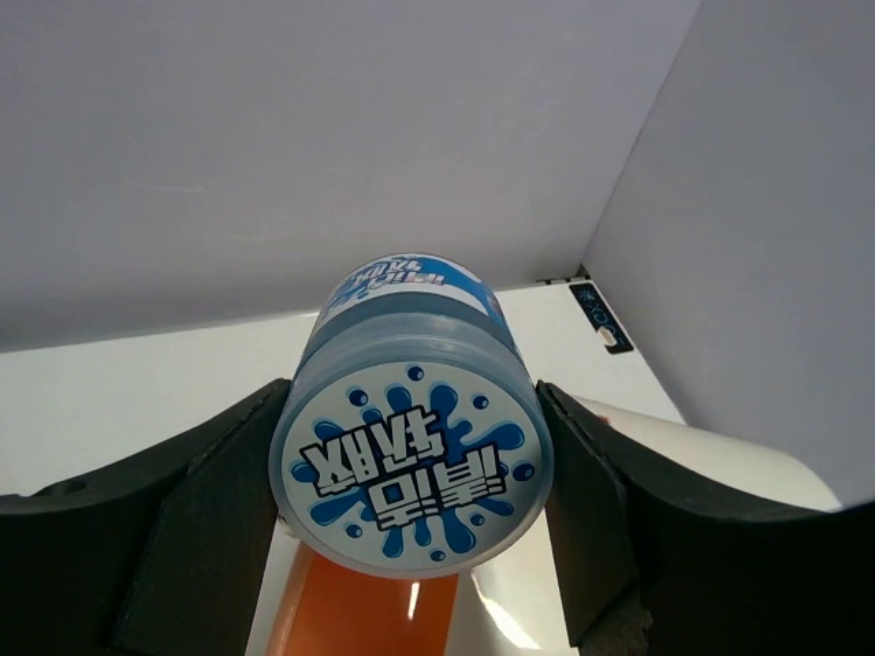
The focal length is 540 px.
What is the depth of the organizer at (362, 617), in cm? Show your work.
Actual size ≈ 5.5 cm
Edge pixels: (283, 601), (447, 631)
Size in pixels = sqrt((447 - 283)^2 + (631 - 601)^2) = 167 px
Distance = focal length * actual size / size in pixels = 540 * 5.5 / 167 = 17.8 cm
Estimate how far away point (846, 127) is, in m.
0.386
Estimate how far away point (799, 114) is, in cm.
41.6
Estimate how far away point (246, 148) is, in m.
0.463
